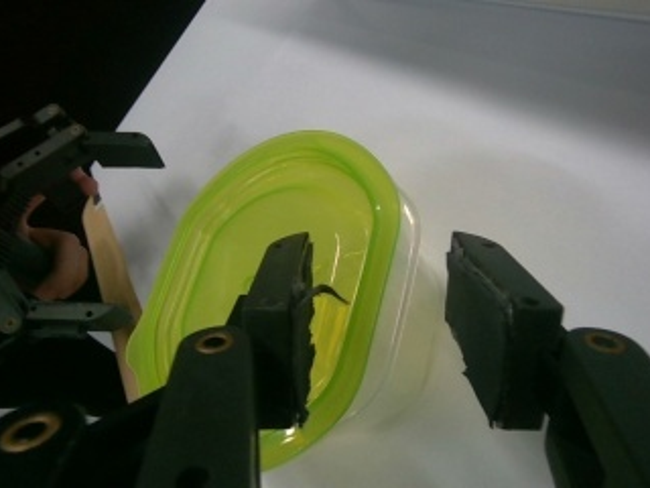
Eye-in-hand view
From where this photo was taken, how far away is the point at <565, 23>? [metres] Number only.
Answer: 0.17
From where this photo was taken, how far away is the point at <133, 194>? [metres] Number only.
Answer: 0.37
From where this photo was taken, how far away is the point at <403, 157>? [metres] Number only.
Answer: 0.20
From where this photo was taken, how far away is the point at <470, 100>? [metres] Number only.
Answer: 0.19
